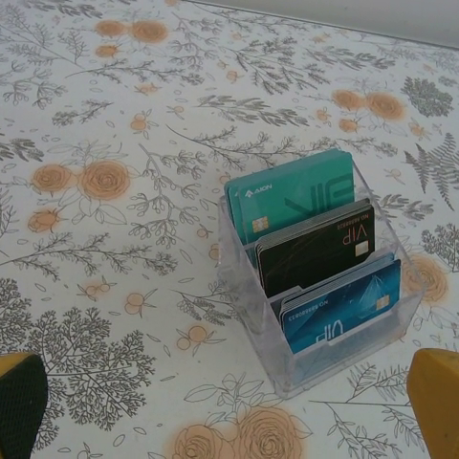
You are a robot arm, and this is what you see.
My fingers reach the card holder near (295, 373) once I move 4.1 cm to the right, 9.5 cm down and 9.0 cm forward.
The lateral offset of the blue card near (346, 303) from the gripper fingertips is 7.5 cm to the right.
The gap from the gripper tips to the dark VIP card near (324, 251) is around 15.7 cm.
For alignment with the teal card near (270, 200), the direction of travel is right.
The fingertips would come level with the teal card near (270, 200) after a forward move of 14.9 cm.
